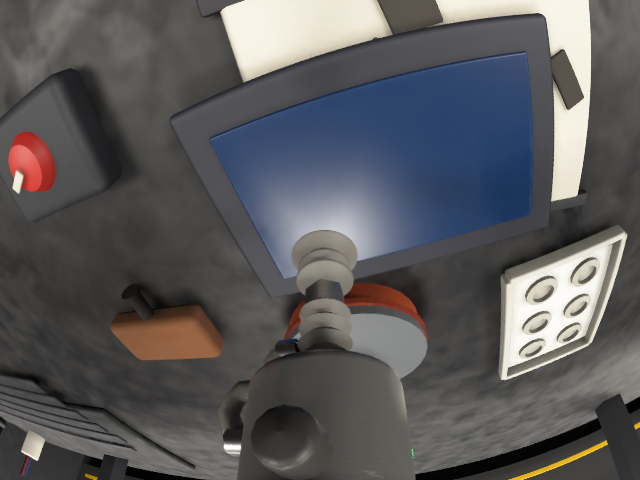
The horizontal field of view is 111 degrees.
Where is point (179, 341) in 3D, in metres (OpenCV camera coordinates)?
(-0.129, 0.093, 0.276)

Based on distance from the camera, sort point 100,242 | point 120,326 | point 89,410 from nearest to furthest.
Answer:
1. point 100,242
2. point 120,326
3. point 89,410

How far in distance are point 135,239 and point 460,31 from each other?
0.865 ft

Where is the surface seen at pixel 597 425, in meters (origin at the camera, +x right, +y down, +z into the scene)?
(3.237, 2.164, 2.448)

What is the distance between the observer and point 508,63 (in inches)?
5.37

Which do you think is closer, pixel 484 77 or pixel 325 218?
pixel 484 77

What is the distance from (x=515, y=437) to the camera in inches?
23.22

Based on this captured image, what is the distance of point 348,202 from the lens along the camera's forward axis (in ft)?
0.625

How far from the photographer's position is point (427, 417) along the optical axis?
446mm

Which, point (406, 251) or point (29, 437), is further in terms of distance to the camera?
point (29, 437)

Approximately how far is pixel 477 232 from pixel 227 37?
197 mm

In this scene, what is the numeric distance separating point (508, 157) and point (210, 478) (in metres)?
1.099

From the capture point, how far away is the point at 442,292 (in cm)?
27.1

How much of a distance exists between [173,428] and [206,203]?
1.672ft

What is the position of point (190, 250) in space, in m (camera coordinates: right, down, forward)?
(-0.101, 0.008, 0.244)

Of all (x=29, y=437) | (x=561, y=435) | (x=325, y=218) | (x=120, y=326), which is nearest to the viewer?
(x=325, y=218)

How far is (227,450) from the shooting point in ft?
0.228

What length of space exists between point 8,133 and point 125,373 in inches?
13.82

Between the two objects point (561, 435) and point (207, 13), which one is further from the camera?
point (561, 435)

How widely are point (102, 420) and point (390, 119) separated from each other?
2.325ft

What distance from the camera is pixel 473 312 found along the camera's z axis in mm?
289

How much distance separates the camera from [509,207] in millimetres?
190

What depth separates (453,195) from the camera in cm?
18.6
